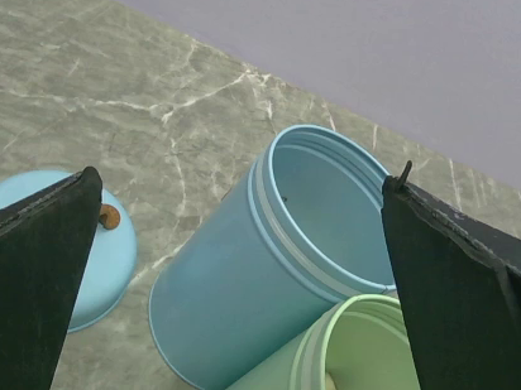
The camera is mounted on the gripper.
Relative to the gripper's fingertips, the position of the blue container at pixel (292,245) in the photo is lower.
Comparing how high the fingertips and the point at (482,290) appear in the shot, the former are higher.
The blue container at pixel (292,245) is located 10.0cm from the end effector's fingertips.
